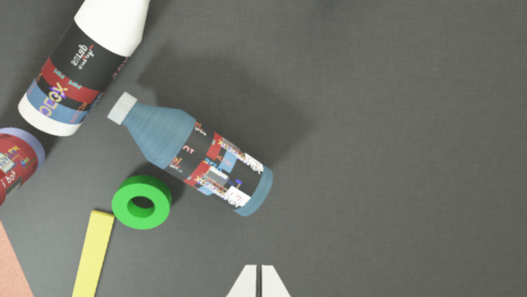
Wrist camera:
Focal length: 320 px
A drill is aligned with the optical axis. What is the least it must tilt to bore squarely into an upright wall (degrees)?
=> 63°
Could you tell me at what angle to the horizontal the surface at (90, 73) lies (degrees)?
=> 25°
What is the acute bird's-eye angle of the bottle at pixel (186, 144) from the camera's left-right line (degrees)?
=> 40°
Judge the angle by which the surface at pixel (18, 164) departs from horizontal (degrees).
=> 90°
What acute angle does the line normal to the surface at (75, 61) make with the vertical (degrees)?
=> 7°
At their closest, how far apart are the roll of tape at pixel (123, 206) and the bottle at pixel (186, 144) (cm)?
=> 3.8 cm
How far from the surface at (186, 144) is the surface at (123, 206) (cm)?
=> 13.2 cm
